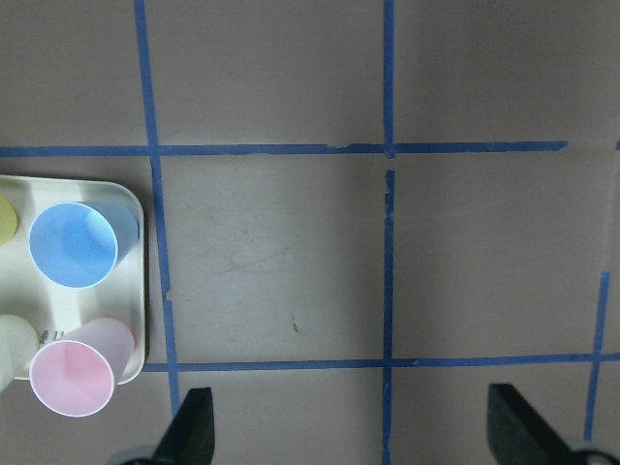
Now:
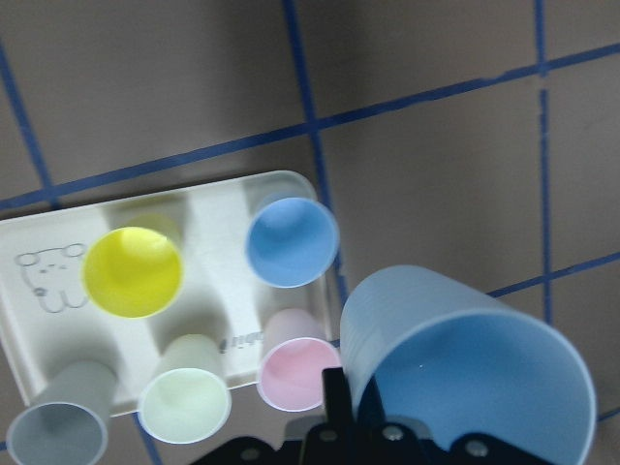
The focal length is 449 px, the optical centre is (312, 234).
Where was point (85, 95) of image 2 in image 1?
[56, 101]
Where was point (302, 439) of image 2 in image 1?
on the gripper
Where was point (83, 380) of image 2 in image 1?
out of view
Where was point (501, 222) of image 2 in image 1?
[438, 311]
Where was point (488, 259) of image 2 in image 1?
[419, 347]
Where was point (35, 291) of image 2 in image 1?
out of view
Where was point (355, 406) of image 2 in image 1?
on the gripper
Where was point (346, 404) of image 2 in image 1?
on the gripper
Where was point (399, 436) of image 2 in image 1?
on the gripper
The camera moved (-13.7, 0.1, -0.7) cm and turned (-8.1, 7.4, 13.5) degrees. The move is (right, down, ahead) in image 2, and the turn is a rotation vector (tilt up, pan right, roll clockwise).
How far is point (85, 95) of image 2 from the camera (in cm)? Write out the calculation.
Same point in image 1: (56, 101)
Lens distortion: small
With the camera's turn undone = (56, 101) rotated by (8.1, -7.4, -13.5) degrees = (-79, 94)
Shift in x = -79 - 85 = -164 px
Pixels from centre = -79 - 312 = -391 px
Depth = (focal length * move right - pixels from centre * move ahead) / shift = (449 * (-13.7) - (-391) * (-0.7)) / (-164) = (-6151.3 - 273.7) / (-164) = -6425 / (-164) = 39.2 cm
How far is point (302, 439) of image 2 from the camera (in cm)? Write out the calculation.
Same point in image 1: it moves with the camera, so can't triangulate
Estimated depth ≈ 11.8 cm
